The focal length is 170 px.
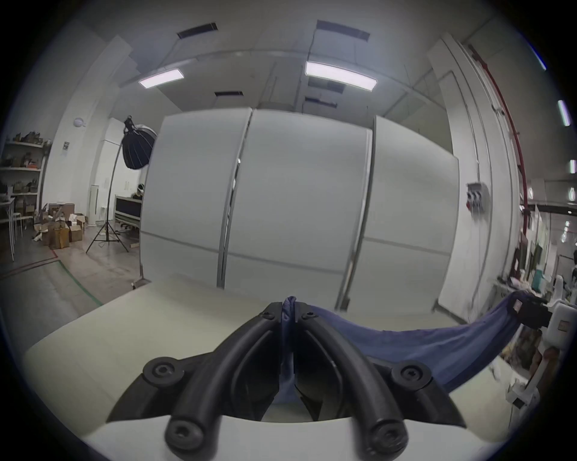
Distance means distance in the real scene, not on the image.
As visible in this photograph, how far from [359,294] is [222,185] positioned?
1412 mm

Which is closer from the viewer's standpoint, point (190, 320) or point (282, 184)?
point (190, 320)

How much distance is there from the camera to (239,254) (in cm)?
128.5

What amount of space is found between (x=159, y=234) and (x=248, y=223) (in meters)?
0.882

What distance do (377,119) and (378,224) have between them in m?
0.922

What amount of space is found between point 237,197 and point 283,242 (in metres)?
0.488

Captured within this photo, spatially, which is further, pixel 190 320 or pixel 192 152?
pixel 192 152

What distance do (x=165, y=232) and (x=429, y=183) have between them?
8.034 feet

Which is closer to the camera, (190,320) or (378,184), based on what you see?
(190,320)

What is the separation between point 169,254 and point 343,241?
1.497 m

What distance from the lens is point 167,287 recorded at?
2.469 feet

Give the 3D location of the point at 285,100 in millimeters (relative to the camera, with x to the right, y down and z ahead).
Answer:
(-117, -5145, 5443)

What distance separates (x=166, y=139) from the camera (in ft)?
3.939

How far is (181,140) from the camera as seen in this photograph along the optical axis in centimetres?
120.2

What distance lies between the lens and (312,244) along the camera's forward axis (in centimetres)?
126.6

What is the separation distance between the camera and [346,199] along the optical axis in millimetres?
1229

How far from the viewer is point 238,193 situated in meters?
1.245

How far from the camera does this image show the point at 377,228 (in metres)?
1.232

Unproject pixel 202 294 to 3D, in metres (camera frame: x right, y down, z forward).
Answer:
(-0.466, 0.344, 0.812)

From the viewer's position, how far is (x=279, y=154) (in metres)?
1.215

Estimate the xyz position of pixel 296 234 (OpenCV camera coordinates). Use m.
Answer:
(0.060, 0.024, 1.262)
